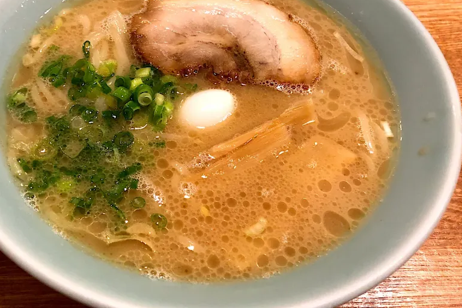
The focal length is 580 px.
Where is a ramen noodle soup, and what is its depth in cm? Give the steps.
Position in the image: (200, 125)
Endpoints: (8, 110), (398, 140)
Apparent size = sqrt((398 - 8)**2 + (140 - 110)**2) = 391 px
Physical size ~ 18.3 cm
Depth = focal length * physical size / apparent size = 580 * 18.3 / 391 = 27.1 cm
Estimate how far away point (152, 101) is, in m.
0.28
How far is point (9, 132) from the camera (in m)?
0.26
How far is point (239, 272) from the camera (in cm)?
23.0
